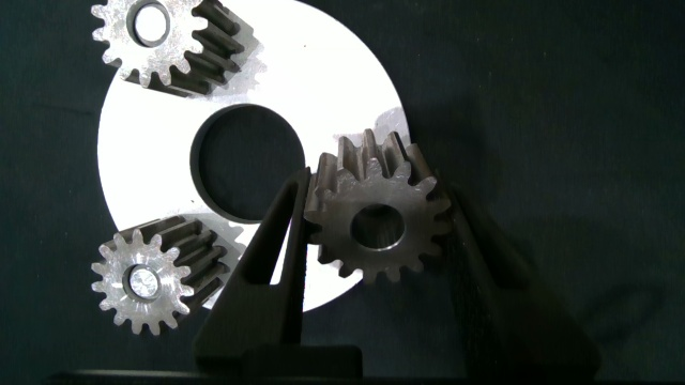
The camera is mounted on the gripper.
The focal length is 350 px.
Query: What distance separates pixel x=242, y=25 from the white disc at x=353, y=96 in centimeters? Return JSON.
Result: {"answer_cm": 5.3}
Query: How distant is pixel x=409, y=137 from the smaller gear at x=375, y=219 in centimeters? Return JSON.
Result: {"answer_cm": 4.6}
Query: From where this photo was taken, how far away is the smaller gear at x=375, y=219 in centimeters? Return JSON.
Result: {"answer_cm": 11.0}
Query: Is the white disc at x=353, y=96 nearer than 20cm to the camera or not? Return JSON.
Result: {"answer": true}
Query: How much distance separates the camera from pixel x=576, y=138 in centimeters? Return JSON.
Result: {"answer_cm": 14.0}
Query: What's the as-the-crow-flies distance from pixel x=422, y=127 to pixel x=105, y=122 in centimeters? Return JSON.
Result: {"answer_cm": 13.6}
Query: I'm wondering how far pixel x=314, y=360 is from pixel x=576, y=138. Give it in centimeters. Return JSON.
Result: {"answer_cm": 13.7}
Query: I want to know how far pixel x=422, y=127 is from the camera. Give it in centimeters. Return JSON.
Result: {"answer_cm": 14.4}
